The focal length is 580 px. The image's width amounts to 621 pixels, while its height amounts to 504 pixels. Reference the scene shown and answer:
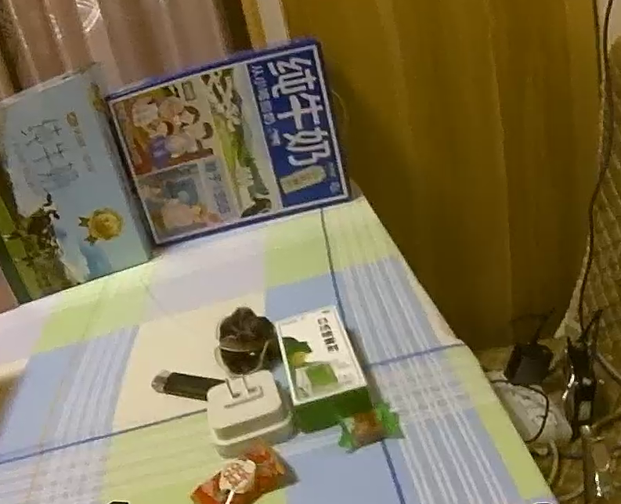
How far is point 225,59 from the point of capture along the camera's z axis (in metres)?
0.712

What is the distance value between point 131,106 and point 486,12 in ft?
1.745

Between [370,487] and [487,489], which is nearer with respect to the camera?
[487,489]

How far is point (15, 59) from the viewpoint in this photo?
1453 mm

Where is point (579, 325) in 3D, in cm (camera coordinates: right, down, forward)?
(44.8, 11.0, 90.2)

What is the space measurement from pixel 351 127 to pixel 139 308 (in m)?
0.411

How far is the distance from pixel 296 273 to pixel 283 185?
17.3cm

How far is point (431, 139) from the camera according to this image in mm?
892

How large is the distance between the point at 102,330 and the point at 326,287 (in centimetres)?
26.1

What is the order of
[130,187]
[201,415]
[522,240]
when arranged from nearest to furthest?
[201,415] → [130,187] → [522,240]

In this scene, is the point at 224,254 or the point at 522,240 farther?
the point at 522,240

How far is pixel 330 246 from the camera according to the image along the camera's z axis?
693 millimetres

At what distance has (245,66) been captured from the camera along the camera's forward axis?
2.338ft

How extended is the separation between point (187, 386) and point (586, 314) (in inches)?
27.29

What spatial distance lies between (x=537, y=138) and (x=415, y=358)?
608 millimetres

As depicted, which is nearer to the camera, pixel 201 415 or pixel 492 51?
pixel 201 415

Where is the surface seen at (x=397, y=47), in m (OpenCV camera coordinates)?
(0.123, -0.306, 0.824)

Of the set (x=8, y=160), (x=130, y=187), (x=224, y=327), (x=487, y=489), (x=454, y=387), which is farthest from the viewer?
(x=130, y=187)

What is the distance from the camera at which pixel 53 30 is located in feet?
4.795

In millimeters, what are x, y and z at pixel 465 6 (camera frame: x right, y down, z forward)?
(225, -380, 814)

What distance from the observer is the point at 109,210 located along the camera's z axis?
73.7 centimetres

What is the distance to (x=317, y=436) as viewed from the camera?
0.420 m

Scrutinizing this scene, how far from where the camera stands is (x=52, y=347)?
634 millimetres
